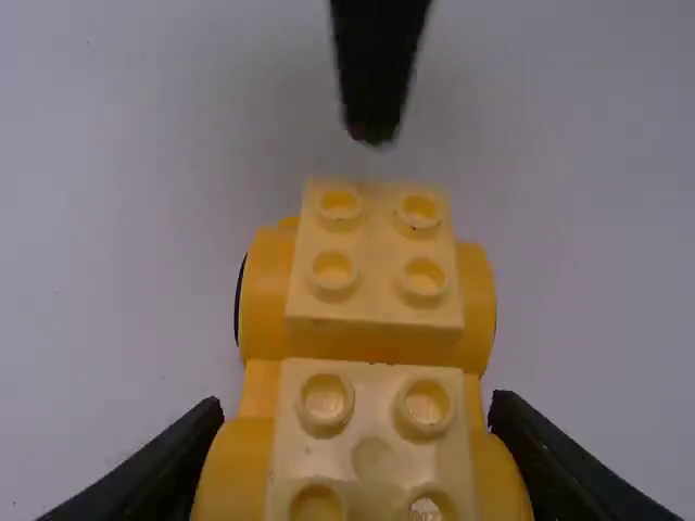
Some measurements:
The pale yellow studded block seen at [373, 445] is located 2.6 cm from the end effector's fingertips.
